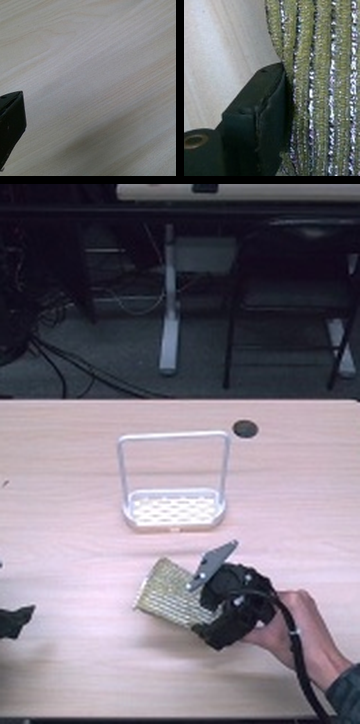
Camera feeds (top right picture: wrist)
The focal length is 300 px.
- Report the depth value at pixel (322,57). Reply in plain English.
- From the viewpoint of this photo, pixel (322,57) is 83 millimetres away.
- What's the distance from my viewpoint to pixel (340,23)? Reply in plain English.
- From the look of it, pixel (340,23) is 80 millimetres from the camera.
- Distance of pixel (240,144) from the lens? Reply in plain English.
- The z-distance from the camera to pixel (240,144) is 72 millimetres.
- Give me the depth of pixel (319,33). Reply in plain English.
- In camera coordinates, pixel (319,33) has a depth of 83 millimetres.
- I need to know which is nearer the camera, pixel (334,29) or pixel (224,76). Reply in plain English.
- Looking at pixel (334,29) and pixel (224,76), the camera sits closer to pixel (334,29).
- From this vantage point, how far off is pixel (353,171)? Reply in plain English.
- From the lens, pixel (353,171) is about 80 millimetres away.
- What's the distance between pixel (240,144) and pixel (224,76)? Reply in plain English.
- Taking depth into account, pixel (240,144) and pixel (224,76) are 92 millimetres apart.
